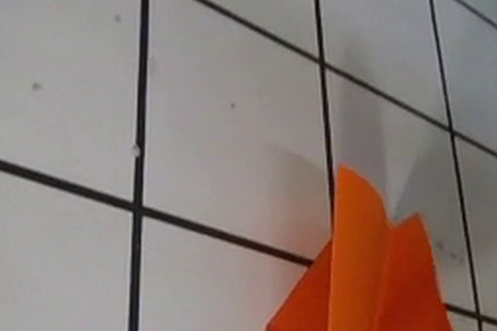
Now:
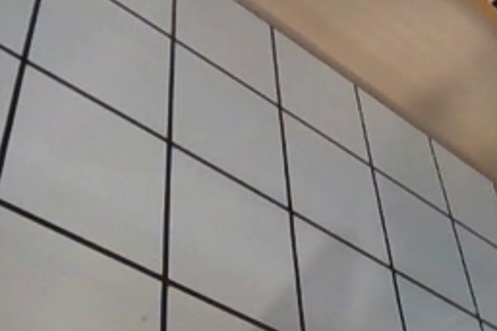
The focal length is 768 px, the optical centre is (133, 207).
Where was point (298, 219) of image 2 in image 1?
out of view
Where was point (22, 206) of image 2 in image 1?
out of view
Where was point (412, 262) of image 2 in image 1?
out of view
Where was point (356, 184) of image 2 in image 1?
out of view
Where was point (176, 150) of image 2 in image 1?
out of view
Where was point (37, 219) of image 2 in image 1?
out of view
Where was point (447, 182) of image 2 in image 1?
out of view
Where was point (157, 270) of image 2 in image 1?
out of view
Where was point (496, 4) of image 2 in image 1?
out of view
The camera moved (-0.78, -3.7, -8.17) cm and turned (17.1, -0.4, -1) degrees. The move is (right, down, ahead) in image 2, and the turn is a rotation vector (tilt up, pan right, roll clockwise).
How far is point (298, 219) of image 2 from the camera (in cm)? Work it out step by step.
In image 1: out of view, so can't triangulate
Depth by eye ≈ 49.7 cm
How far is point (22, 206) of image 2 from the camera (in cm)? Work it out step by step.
In image 1: out of view, so can't triangulate
Depth by eye ≈ 35.8 cm
